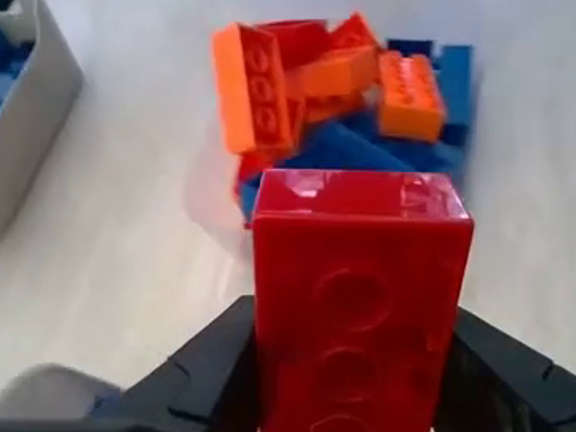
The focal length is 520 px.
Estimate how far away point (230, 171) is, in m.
0.363
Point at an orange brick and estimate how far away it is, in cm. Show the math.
Pixel: (339, 75)
Opposite edges: (295, 79), (378, 67)
Size in pixels = sqrt((378 - 295)^2 + (79 - 67)^2) = 84 px
Actual size: about 5.1 cm
Depth = focal length * actual size / size in pixels = 520 * 5.1 / 84 = 31.6 cm
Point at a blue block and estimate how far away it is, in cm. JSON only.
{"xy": [409, 47], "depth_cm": 34.2}
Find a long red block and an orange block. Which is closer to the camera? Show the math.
Long red block: at (362, 231), depth: about 7.4 cm
Orange block: at (412, 110), depth: about 27.4 cm
Compare the depths: 7.4 < 27.4
Closer: long red block
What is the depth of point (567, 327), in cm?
27.3
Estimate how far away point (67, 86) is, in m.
0.415
